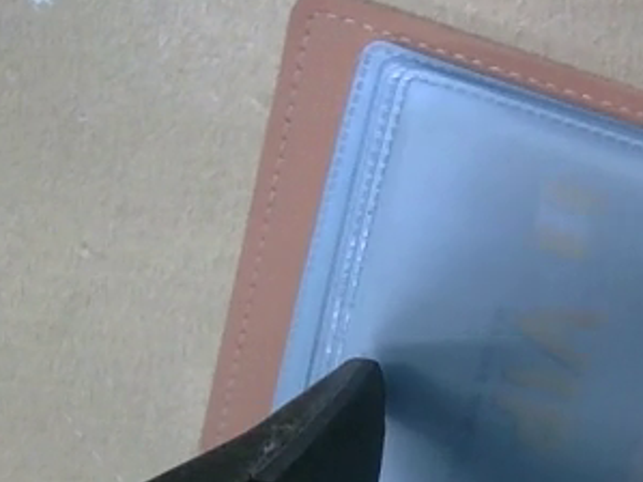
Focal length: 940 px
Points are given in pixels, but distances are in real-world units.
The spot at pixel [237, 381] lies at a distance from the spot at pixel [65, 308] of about 3.5 cm.
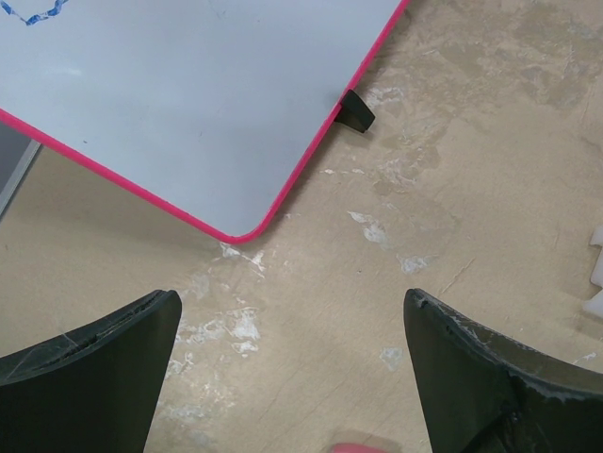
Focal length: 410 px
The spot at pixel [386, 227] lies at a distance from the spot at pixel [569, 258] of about 13.4 cm.
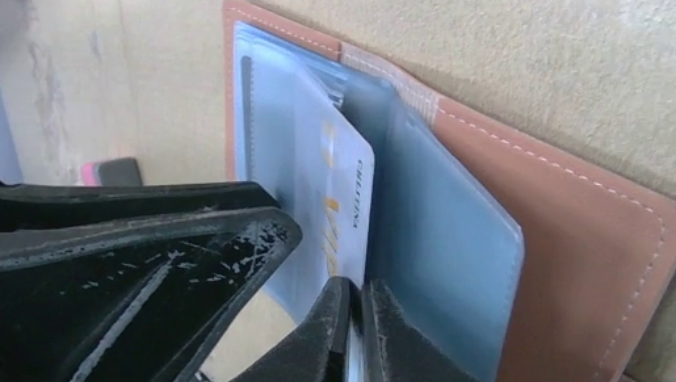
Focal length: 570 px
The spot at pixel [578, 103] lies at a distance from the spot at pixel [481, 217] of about 3.0 cm.
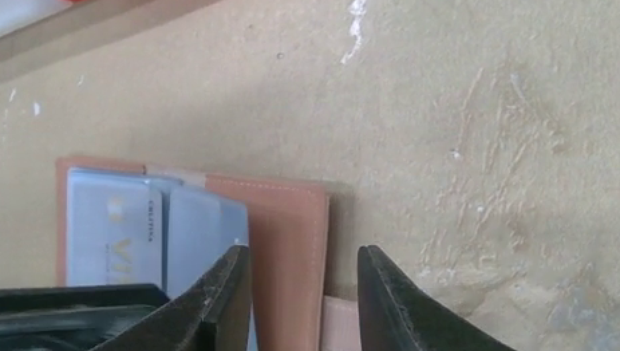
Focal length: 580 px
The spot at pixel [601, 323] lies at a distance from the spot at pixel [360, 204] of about 8.9 cm.
